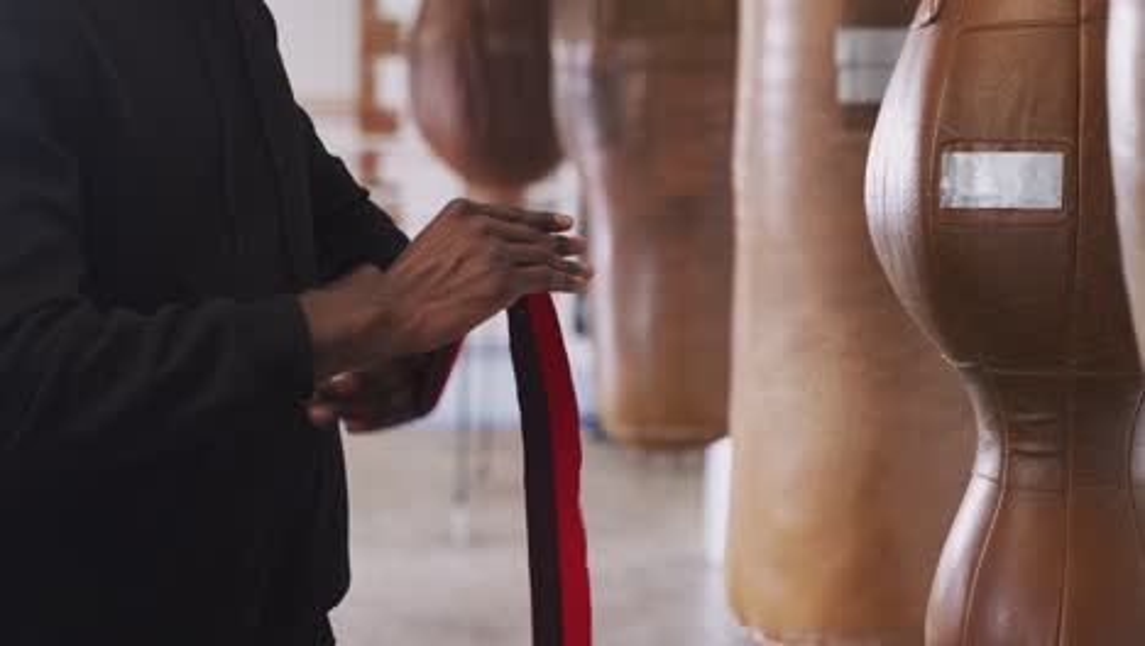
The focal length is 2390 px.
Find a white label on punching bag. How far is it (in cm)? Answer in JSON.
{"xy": [1004, 179], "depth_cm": 179.2}
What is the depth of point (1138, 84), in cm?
145.1
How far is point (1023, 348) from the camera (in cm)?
183.2
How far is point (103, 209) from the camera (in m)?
1.502
